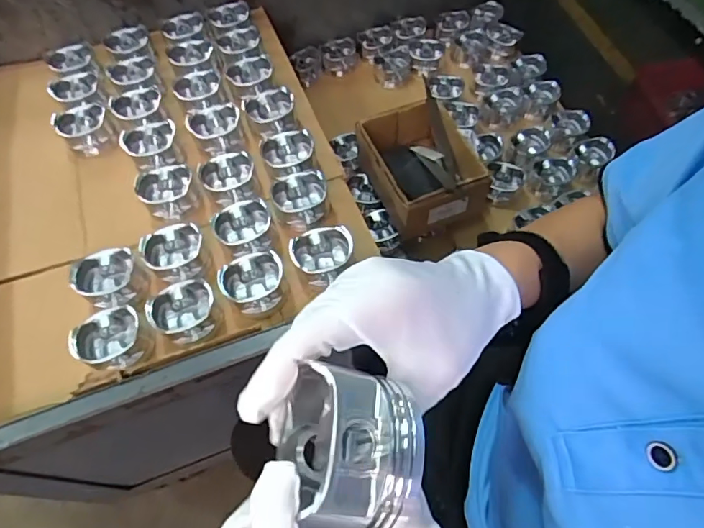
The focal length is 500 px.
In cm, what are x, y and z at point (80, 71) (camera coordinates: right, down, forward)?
(-43.2, -30.6, 81.5)

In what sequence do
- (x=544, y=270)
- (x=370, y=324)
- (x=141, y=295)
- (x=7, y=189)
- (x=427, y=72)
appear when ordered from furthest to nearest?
(x=427, y=72), (x=7, y=189), (x=141, y=295), (x=544, y=270), (x=370, y=324)

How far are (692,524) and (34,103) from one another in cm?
90.1

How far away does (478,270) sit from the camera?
29.5 centimetres

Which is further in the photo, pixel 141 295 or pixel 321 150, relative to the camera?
pixel 321 150

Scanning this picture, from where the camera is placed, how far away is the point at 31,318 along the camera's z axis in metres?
0.647

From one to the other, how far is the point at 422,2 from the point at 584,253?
88.1cm

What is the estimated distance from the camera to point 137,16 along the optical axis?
879mm

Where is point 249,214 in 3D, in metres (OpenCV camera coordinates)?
(-0.134, -0.066, 0.668)

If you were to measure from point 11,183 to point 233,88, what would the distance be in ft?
1.119

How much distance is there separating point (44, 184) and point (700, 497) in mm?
805

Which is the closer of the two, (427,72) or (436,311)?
(436,311)

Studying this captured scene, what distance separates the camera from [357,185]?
0.907 m

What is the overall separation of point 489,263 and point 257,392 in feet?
0.511

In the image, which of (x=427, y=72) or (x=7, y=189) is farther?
(x=427, y=72)

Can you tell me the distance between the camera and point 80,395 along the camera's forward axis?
480mm

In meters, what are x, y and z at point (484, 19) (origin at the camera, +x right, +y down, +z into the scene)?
(0.283, -0.521, 1.067)

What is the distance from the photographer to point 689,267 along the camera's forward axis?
231 mm

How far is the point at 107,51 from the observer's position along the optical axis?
84.4 cm

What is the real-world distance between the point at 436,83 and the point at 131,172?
60.5cm

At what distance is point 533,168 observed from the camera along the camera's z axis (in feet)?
2.925

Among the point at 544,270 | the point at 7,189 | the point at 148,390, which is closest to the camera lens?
the point at 544,270

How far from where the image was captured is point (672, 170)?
30.3cm
